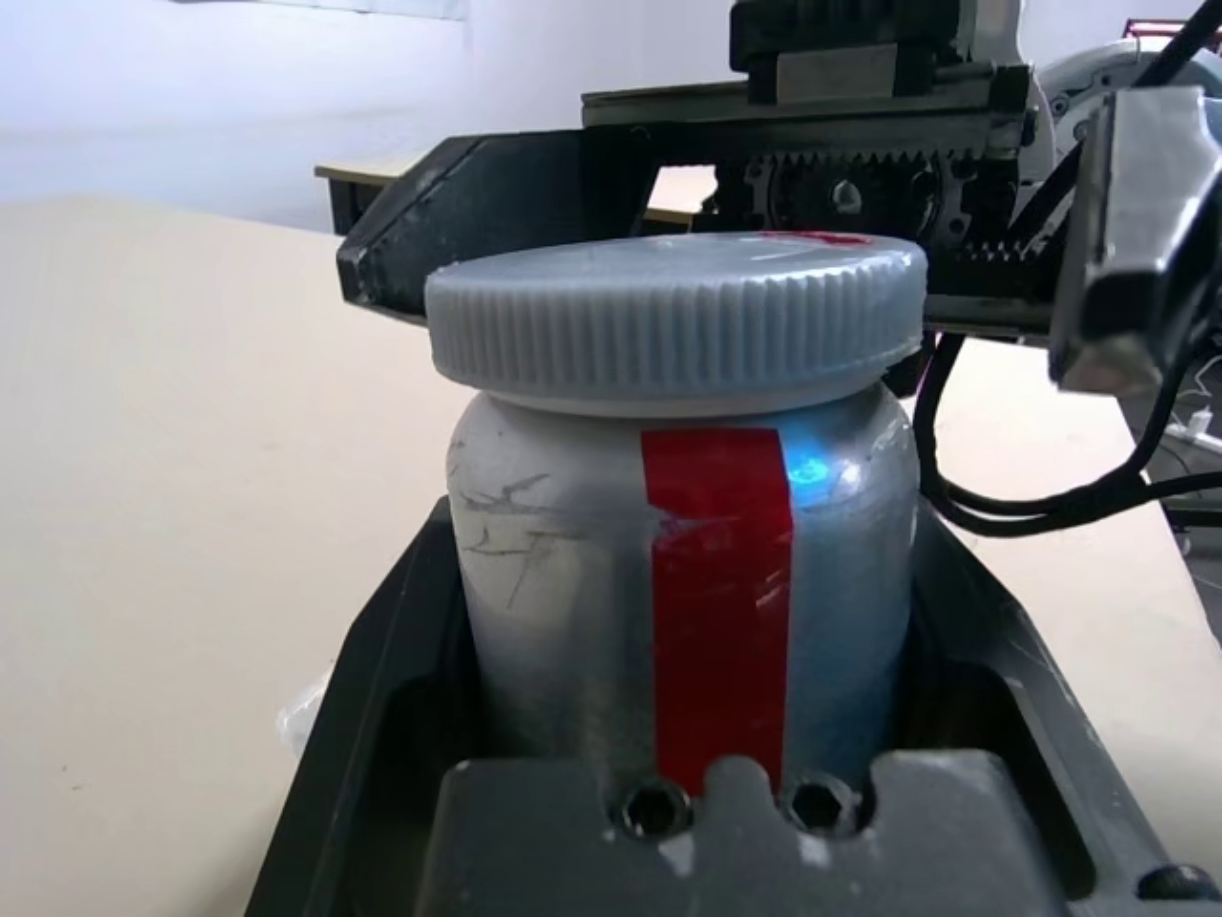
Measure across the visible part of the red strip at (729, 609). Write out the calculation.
True size ~ 1.3 cm
Edges: (653, 613), (787, 607)
Apparent size = sqrt((787 - 653)**2 + (613 - 607)**2) = 134 px
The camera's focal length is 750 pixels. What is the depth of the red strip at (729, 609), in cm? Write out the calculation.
Depth = focal length * true size / apparent size = 750 * 1.3 / 134 = 7.3 cm
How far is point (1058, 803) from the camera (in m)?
0.062
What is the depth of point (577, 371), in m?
0.070
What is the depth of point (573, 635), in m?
0.075
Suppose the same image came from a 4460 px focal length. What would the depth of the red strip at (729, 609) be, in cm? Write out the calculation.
Depth = focal length * true size / apparent size = 4460 * 1.3 / 134 = 43.3 cm
